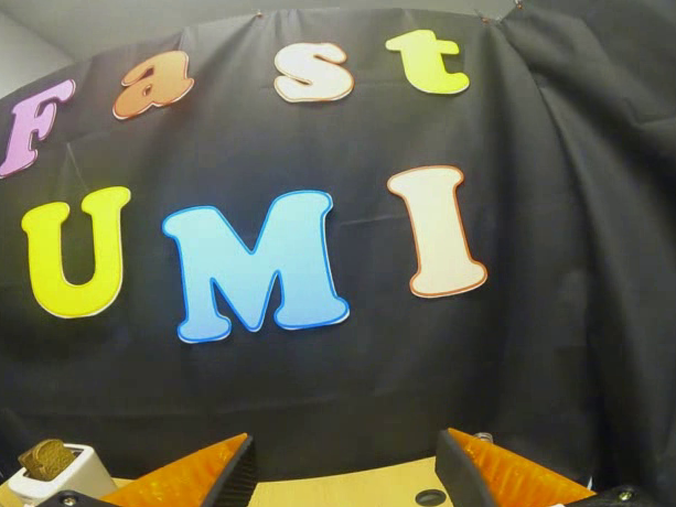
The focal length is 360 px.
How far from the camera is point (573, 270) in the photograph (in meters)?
0.641

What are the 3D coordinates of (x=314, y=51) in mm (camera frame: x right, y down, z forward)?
(-60, -600, 777)

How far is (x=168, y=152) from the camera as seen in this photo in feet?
2.226

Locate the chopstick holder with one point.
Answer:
[62,478]

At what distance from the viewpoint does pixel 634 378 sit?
19.77 inches

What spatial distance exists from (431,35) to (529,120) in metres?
0.396

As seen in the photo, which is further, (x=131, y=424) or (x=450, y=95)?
(x=450, y=95)

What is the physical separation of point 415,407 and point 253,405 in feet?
1.057

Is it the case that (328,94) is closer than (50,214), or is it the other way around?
(50,214)

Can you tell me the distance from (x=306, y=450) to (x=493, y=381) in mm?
429

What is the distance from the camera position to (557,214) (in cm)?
66.8

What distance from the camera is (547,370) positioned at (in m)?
0.616

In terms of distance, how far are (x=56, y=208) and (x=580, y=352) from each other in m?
1.165

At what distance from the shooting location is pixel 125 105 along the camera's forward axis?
65.3 cm

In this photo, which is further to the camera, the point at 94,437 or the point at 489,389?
the point at 489,389

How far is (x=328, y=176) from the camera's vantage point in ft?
2.314

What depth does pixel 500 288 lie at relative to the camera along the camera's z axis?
0.687 m

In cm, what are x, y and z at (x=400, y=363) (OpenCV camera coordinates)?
(12.1, 23.7, 63.9)
